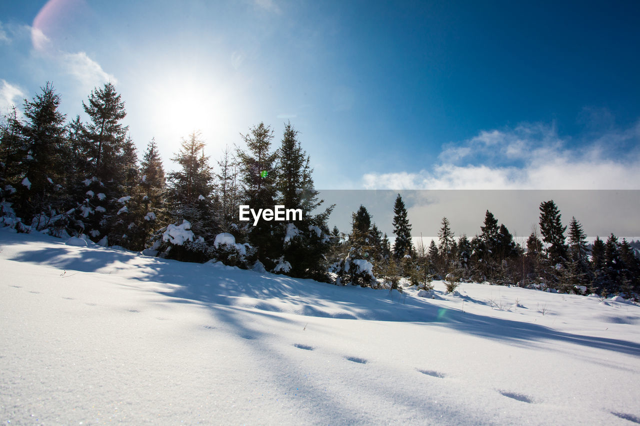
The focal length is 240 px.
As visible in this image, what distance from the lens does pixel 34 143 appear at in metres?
13.4

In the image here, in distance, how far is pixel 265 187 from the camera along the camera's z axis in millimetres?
12812

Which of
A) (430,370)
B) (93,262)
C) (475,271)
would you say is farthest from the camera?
(475,271)

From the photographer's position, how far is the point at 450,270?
14.8m

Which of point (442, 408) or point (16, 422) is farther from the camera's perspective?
point (442, 408)

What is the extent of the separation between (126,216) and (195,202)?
23.7 ft

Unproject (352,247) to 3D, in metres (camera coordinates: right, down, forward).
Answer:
(1.55, 1.68, 11.43)

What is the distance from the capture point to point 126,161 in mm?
20453

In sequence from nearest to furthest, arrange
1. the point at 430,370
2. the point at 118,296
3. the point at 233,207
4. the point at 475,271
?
1. the point at 430,370
2. the point at 118,296
3. the point at 233,207
4. the point at 475,271

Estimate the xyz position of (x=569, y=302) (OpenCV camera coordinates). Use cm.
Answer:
(848, 306, 809)

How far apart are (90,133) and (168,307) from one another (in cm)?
2376

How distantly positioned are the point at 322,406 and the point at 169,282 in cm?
514

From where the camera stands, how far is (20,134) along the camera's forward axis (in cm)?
1332

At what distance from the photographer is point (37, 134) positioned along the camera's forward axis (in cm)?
1343

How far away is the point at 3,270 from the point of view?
278 cm

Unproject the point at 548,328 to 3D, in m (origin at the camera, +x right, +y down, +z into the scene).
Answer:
(3.88, 1.97, 4.03)

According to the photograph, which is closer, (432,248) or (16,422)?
(16,422)

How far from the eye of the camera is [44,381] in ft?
2.56

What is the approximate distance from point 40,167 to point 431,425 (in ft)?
67.0

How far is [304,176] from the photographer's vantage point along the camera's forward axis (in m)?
13.0

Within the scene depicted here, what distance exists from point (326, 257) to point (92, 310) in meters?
10.9

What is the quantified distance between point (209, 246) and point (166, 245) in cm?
204

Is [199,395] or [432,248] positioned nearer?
[199,395]
